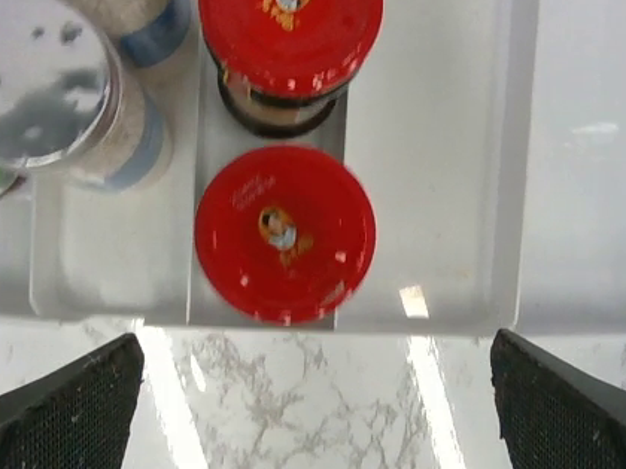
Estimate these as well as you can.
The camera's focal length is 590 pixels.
the spot at (x=218, y=145) camera distance: 34.0 centimetres.
the spot at (x=3, y=416)/the spot at (x=479, y=157) farther from lens: The spot at (x=479, y=157).
the spot at (x=571, y=286) distance from lens: 36.6 centimetres.
the spot at (x=453, y=384) depth estimate: 36.3 centimetres.
camera-to-spot at (x=8, y=203) distance: 33.2 centimetres.
